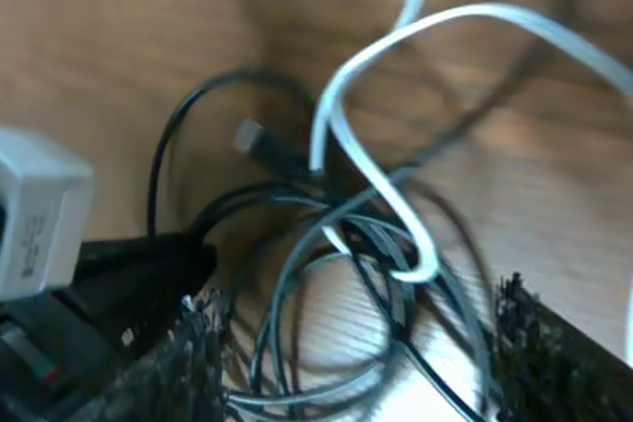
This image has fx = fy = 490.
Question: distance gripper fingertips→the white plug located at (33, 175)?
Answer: 9.3cm

